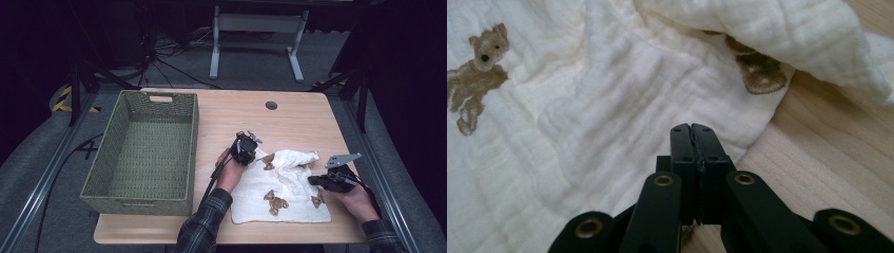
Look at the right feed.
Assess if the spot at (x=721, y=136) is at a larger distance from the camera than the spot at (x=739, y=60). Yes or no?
no
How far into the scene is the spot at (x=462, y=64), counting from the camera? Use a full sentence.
The distance between the camera and the spot at (x=462, y=64) comes out to 151 mm.
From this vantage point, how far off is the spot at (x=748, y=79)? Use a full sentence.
Relative to the camera, the spot at (x=748, y=79) sits at a depth of 120 mm.
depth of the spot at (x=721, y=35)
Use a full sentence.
Seen from the camera, the spot at (x=721, y=35) lies at a depth of 140 mm.
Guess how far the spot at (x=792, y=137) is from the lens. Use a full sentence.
The camera sees the spot at (x=792, y=137) at a depth of 114 mm.
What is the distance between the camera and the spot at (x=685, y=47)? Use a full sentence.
The photo places the spot at (x=685, y=47) at a depth of 131 mm.
